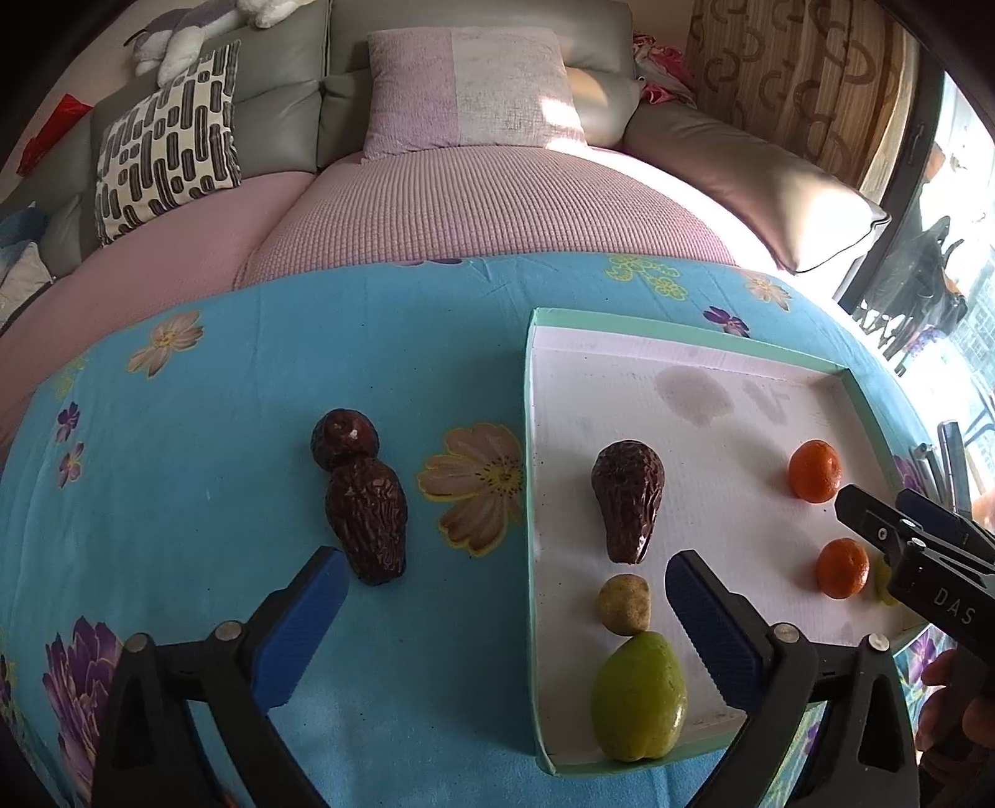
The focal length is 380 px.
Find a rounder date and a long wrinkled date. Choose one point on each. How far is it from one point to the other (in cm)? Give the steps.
Rounder date: at (344, 437), depth: about 15.6 cm
Long wrinkled date: at (369, 519), depth: about 14.8 cm
Gap in the image plane: about 3.7 cm
Depth gap = 15.6 - 14.8 = 0.8 cm
Distance = sqrt(gap in the image plane^2 + depth gap^2) = sqrt(3.7^2 + 0.8^2) = 3.8 cm
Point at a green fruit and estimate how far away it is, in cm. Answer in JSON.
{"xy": [639, 697], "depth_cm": 10.3}
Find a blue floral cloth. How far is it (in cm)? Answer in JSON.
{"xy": [206, 498], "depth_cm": 16.4}
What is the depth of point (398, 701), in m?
0.12
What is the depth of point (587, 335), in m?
0.23
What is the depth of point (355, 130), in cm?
56.3
